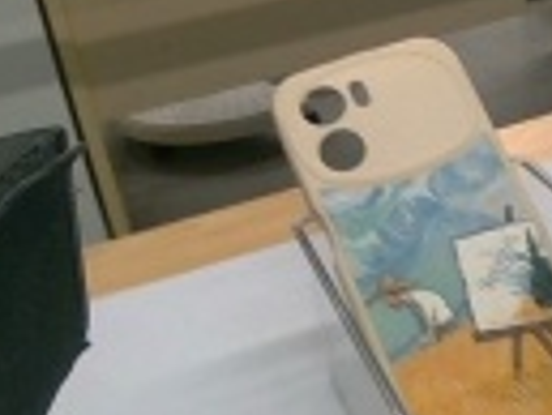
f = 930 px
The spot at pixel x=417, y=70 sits 37 centimeters from the camera.
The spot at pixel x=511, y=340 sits 33 centimeters from the camera.
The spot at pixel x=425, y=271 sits 34 centimeters from the camera.
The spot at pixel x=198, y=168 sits 208 centimeters from the camera.
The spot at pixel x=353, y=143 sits 36 centimeters from the camera.
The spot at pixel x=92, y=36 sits 150 centimeters from the camera.
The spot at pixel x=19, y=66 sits 146 centimeters from the camera.
